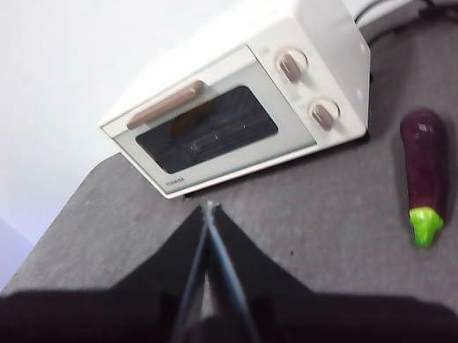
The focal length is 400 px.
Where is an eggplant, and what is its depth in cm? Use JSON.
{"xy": [424, 170], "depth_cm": 37.8}
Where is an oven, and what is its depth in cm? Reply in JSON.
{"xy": [248, 96], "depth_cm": 49.7}
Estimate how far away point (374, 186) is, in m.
0.45
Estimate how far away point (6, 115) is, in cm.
117.8
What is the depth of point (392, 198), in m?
0.42
